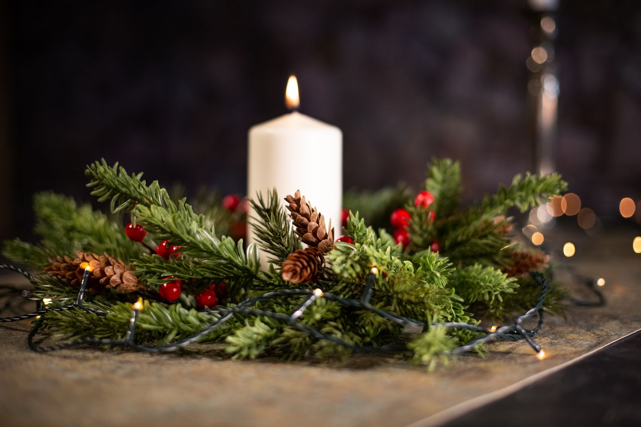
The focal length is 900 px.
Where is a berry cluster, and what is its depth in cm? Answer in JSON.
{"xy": [406, 217], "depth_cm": 66.5}
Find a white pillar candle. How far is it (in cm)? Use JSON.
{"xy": [295, 162], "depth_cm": 64.5}
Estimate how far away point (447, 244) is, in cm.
62.8
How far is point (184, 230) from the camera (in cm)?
55.2
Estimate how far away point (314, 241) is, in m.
0.57
